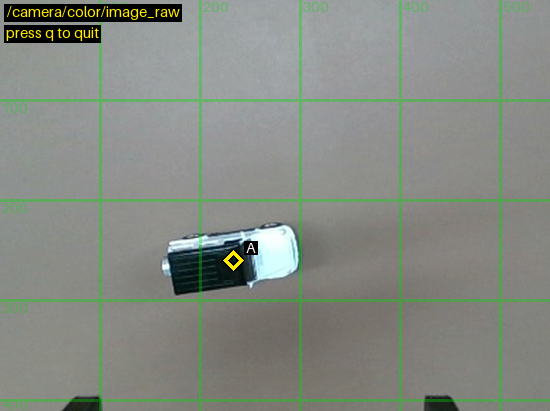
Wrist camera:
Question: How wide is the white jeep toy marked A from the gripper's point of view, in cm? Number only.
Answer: 5.2

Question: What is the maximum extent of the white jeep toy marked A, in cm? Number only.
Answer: 13.3

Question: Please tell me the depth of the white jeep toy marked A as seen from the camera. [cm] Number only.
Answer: 51.9

